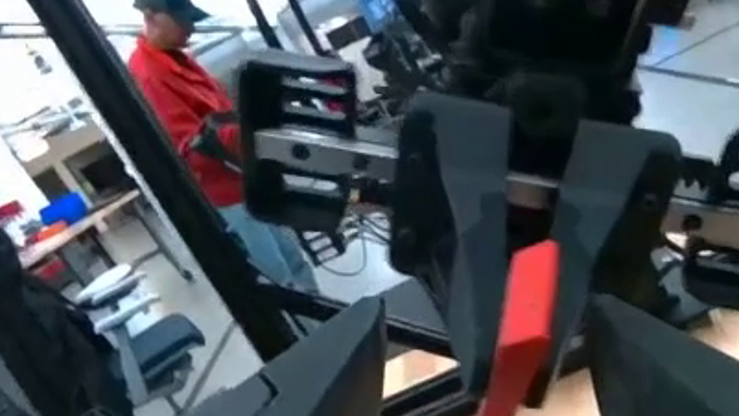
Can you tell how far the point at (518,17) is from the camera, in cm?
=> approx. 17.9 cm
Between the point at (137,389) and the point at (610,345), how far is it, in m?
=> approx. 2.503 m
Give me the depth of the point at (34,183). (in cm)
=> approx. 494.9 cm
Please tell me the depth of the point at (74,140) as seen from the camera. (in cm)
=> approx. 515.2 cm
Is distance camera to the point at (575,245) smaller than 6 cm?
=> no
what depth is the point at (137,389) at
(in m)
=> approx. 2.332 m
